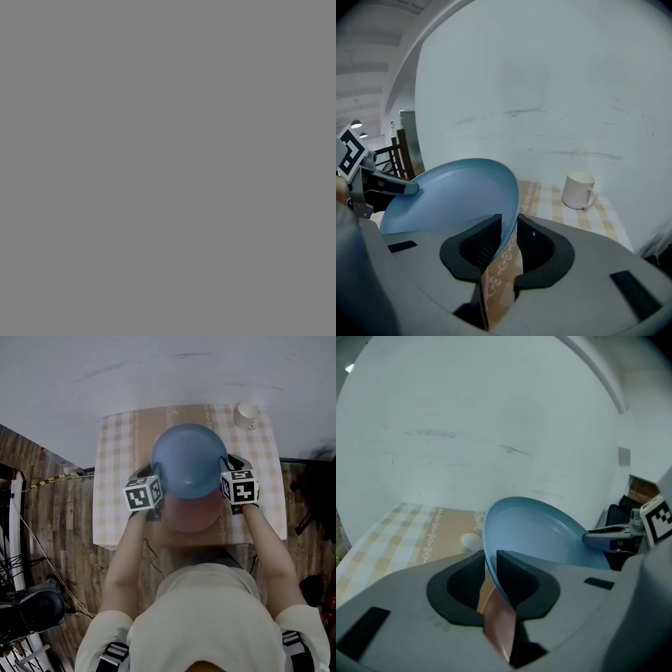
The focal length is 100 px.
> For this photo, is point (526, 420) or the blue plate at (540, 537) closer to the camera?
The blue plate at (540, 537)
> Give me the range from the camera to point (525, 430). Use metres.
Roughly 0.362 m
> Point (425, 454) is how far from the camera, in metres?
Roughly 0.270 m
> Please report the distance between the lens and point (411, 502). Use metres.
Roughly 0.307 m
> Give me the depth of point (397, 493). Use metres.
Roughly 0.270 m
